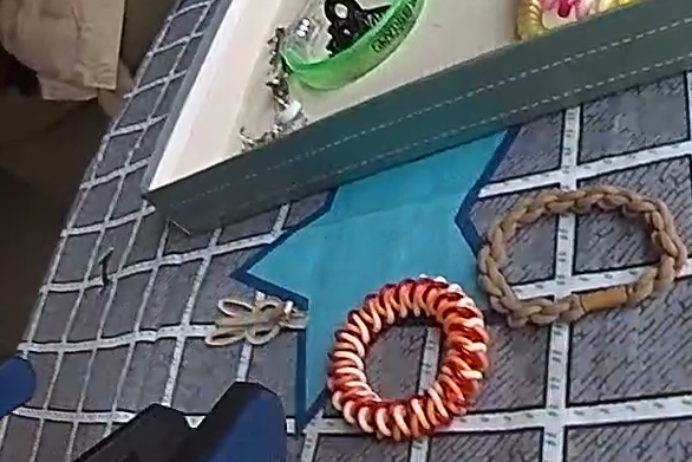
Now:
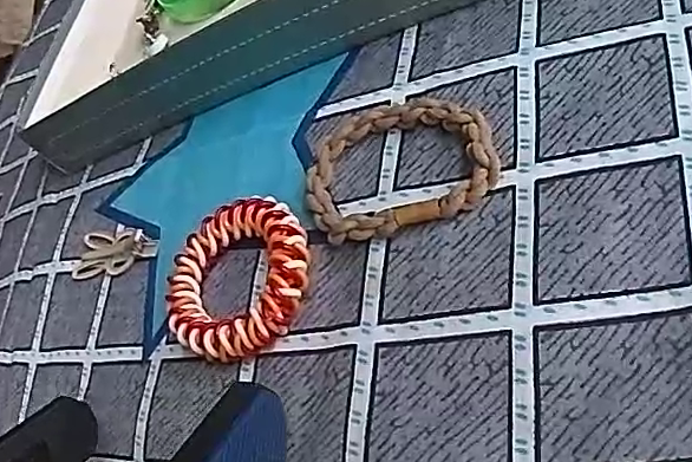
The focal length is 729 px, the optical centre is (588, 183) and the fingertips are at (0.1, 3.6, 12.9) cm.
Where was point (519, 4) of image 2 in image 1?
[684, 90]
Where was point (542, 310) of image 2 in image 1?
out of view
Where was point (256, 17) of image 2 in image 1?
[410, 94]
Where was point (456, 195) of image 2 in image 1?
[643, 282]
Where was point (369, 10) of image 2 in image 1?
[530, 90]
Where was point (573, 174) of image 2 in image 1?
out of view
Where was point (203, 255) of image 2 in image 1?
[367, 332]
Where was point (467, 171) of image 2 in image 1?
[651, 258]
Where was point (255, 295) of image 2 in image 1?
[428, 375]
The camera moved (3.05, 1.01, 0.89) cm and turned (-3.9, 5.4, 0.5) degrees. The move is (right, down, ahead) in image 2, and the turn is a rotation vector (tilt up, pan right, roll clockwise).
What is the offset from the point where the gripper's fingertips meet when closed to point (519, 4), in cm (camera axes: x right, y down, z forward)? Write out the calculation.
Match in image 1: (684, 90)
Lens distortion: small
Without the rotation = (684, 90) rotated by (3.9, -5.4, -0.5) degrees = (614, 39)
Disparity in x = 614 - 519 = 95 px
Pixels from centre = 614 - 588 = 26 px
Depth = (focal length * move right - pixels from centre * move ahead) / disparity = (729 * 3.05 - 26 * 0.89) / 95 = (2223.45 - 23.14) / 95 = 2200.31 / 95 = 23.2 cm
Right of the camera = (x - centre x) * depth / focal length = (519 - 588) * 23.2 / 729 = -2.2 cm
Down from the camera = (y - centre y) * depth / focal length = (4 - 183) * 23.2 / 729 = -5.7 cm
From the fingertips = (right, down, depth) - fingertips = (-2.2, -5.7, 23.2) - (0.1, 3.6, 12.9) = (-2.3, -9.3, 10.3) cm
Would the fingertips close on that exact spot? no
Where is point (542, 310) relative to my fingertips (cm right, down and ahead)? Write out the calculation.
Match in image 1: out of view, so can't triangulate
Depth by eye ≈ 16.5 cm
Right of the camera = (x - centre x) * depth / focal length = (542 - 588) * 16.5 / 729 = -1.0 cm
Down from the camera = (y - centre y) * depth / focal length = (310 - 183) * 16.5 / 729 = 2.9 cm
From the fingertips = (right, down, depth) - fingertips = (-1.0, 2.9, 16.5) - (0.1, 3.6, 12.9) = (-1.1, -0.7, 3.6) cm
Would the fingertips close on that exact spot? no
